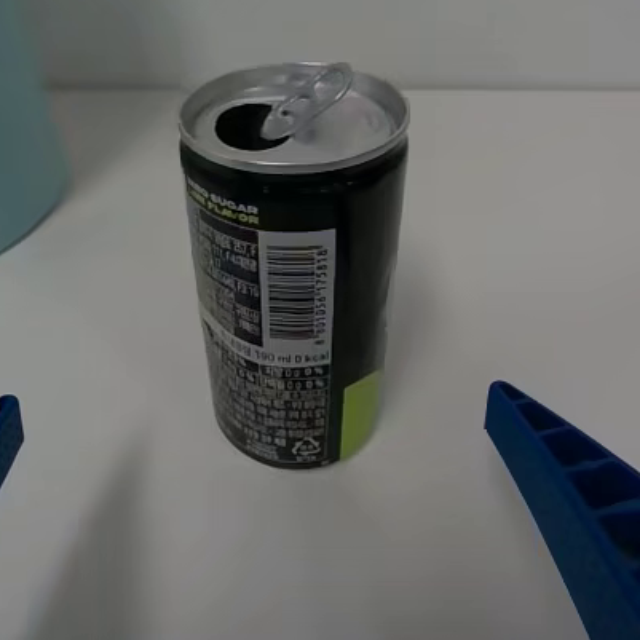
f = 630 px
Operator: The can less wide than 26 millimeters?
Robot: No
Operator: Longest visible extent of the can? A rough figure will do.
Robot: Somewhere around 111 millimeters.
